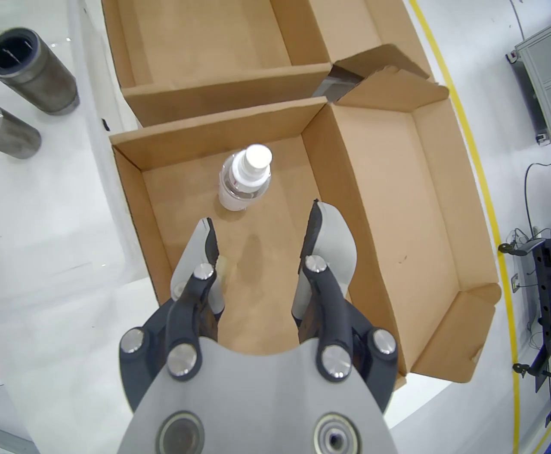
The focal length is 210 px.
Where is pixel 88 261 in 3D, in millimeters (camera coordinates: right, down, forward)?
(-192, 45, 212)

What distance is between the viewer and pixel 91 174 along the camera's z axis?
21.7 cm

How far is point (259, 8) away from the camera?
10.42 inches

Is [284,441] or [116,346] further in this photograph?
[116,346]

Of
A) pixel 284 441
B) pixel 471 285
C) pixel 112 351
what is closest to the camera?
pixel 284 441

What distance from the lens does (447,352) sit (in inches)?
8.95

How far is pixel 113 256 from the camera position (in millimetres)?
218

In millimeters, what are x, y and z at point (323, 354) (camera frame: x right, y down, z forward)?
(15, 38, 57)

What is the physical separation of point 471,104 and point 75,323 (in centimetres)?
212.2

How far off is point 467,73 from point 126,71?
82.01 inches

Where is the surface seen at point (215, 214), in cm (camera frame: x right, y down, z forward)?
(-6.3, -0.5, 24.0)

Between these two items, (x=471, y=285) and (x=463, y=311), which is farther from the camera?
(x=471, y=285)

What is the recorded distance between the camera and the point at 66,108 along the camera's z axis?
8.13 inches

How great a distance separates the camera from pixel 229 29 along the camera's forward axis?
255mm

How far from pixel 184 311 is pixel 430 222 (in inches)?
13.92

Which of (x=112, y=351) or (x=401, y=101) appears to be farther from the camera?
(x=401, y=101)

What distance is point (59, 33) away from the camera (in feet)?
0.669

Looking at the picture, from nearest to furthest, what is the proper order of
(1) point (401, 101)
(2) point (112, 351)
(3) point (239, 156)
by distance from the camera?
(3) point (239, 156), (2) point (112, 351), (1) point (401, 101)

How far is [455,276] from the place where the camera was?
1.060ft

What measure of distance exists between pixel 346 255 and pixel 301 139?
21.2 centimetres

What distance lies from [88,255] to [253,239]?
0.178 meters

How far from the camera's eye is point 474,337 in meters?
0.236

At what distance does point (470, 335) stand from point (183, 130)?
1.349ft
